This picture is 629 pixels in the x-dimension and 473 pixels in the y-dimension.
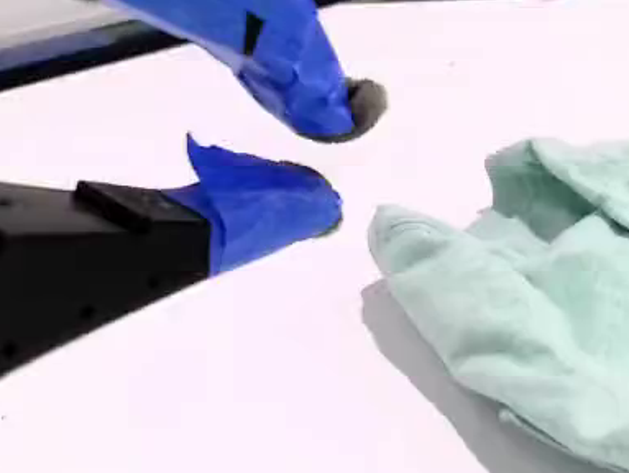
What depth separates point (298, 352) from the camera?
8.74 inches

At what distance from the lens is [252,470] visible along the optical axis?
0.176m

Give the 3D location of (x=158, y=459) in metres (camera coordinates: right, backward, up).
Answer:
(-0.038, -0.190, -0.061)

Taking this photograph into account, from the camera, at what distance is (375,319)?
0.749 feet

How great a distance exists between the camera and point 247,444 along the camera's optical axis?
0.185 meters

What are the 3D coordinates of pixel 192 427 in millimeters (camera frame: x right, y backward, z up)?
(-31, -199, -56)

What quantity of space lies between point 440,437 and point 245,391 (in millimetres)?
64

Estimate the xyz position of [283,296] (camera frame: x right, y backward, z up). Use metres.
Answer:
(-0.011, -0.263, -0.024)

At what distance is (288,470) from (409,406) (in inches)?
1.34

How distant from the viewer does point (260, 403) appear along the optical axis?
201 millimetres

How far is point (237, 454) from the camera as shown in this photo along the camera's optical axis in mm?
183

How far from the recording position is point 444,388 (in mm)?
185

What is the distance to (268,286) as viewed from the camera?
273 mm

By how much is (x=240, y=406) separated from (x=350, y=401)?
3.2 centimetres

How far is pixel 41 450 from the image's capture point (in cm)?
20.8
